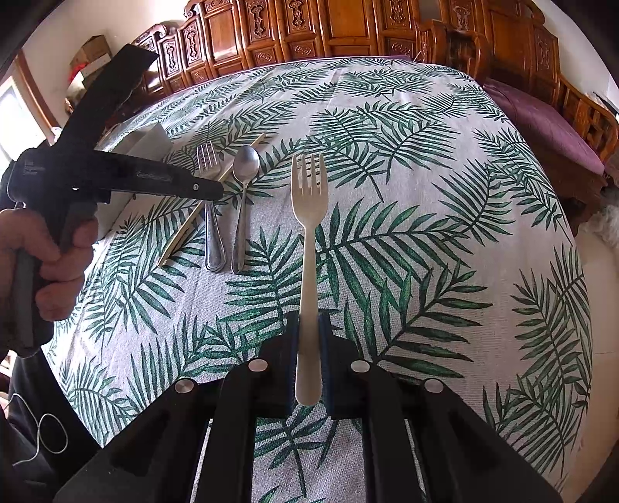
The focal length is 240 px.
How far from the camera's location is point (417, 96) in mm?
272

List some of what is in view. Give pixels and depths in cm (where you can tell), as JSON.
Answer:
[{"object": "purple-cushioned bench", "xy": [542, 124]}, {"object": "cream fork", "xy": [308, 231], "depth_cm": 14.9}, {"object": "leaf-print cloth", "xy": [425, 231], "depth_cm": 15.7}, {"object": "metal fork", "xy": [209, 201]}]

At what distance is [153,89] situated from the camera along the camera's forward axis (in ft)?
3.781

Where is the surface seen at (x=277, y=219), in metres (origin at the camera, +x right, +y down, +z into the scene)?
(-0.025, -0.033, 0.186)

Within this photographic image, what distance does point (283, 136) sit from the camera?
25.2 centimetres

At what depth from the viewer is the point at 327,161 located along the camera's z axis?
213mm

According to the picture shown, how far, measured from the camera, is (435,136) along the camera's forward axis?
0.214 metres

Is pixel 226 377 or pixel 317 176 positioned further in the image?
pixel 317 176

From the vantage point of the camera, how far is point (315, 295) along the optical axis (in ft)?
0.421

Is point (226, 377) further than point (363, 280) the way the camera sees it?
No

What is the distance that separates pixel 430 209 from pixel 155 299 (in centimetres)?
23.5

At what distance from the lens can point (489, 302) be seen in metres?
0.122

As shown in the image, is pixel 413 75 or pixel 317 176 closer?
pixel 317 176

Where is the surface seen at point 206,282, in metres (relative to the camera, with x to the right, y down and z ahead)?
(-0.077, 0.016, 0.168)

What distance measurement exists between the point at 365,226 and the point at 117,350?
235 mm

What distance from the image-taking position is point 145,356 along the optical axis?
144 millimetres

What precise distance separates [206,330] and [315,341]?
0.265 feet

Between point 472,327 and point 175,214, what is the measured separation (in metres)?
0.275
